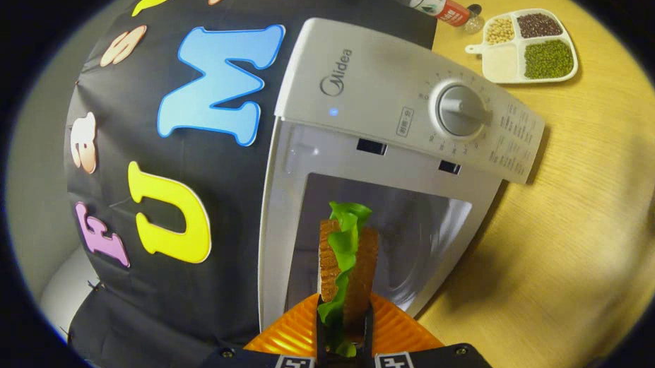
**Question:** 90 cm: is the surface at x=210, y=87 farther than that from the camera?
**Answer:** nope

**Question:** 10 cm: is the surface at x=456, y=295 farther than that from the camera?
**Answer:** yep

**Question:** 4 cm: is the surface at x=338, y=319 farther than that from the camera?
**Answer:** yep

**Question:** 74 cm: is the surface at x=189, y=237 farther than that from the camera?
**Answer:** nope

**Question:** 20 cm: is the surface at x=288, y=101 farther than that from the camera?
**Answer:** nope

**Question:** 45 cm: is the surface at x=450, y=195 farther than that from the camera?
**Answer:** nope

